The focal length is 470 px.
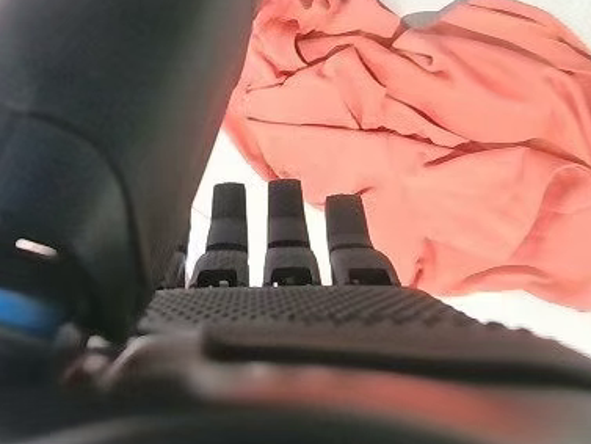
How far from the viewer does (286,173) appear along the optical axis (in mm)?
452

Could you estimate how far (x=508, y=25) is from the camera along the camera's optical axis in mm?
276

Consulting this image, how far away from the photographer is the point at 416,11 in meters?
0.310

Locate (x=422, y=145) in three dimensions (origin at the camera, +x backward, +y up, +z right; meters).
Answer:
(-0.343, 0.054, 0.086)

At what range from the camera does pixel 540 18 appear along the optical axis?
269mm

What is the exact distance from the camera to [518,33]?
0.276 m

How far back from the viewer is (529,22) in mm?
271

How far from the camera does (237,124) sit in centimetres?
46.1

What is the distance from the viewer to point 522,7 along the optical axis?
0.271 meters

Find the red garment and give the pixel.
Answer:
[455, 141]
